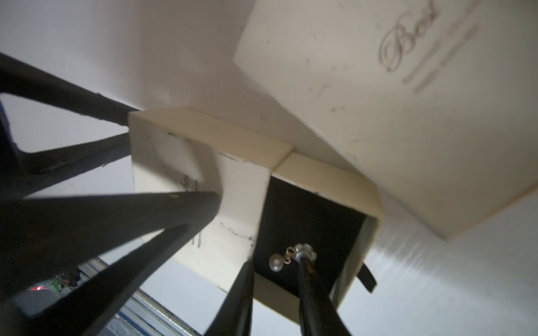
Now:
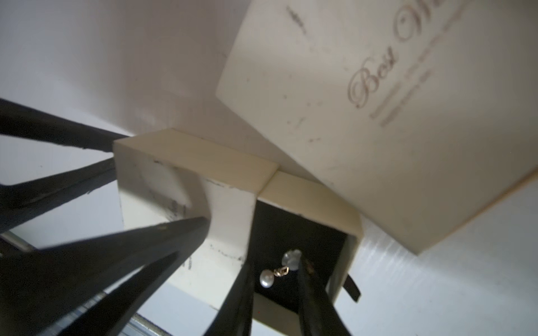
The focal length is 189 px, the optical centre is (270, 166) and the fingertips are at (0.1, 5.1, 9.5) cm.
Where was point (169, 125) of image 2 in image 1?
[183, 104]
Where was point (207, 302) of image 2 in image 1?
[215, 283]
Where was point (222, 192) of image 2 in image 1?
[235, 167]
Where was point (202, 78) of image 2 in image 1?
[218, 54]
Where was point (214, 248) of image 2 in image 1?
[224, 227]
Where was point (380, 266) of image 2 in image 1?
[397, 259]
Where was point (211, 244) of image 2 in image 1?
[222, 222]
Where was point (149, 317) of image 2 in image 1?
[157, 298]
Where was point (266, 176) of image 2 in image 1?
[281, 154]
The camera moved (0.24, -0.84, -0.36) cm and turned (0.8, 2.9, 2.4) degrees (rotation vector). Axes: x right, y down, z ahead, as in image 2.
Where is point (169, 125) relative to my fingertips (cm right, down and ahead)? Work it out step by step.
In image 1: (183, 104)
Lens distortion: small, but non-square pixels can throw off triangulation
Depth by eye ~ 11.6 cm
Right of the camera = (x - centre x) * depth / focal length = (169 - 270) * 11.6 / 189 = -6.2 cm
Down from the camera = (y - centre y) * depth / focal length = (125 - 166) * 11.6 / 189 = -2.5 cm
From the fingertips = (right, down, depth) - fingertips = (-6.2, -2.5, 11.6) - (0.1, 5.1, 9.5) = (-6.3, -7.6, 2.1) cm
Would the fingertips close on that exact spot? no
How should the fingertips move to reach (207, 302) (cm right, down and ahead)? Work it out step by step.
In image 1: (215, 283)
Lens distortion: small
With the camera's turn undone = (215, 283) rotated by (-0.8, -2.9, -2.4) degrees = (209, 291)
Disparity in y = 291 - 302 = -11 px
Pixels from centre = 291 - 166 = 125 px
Depth = (focal length * move down - pixels from centre * move ahead) / disparity = (189 * (-0.84) - 125 * (-0.36)) / (-11) = (-158.76 - (-45)) / (-11) = -113.76 / (-11) = 10.3 cm
Right of the camera ~ -3.5 cm
Down from the camera ~ 6.9 cm
From the fingertips = (right, down, depth) - fingertips = (-3.5, 6.9, 10.3) - (0.1, 5.1, 9.5) = (-3.6, 1.8, 0.8) cm
Would the fingertips close on that exact spot? no
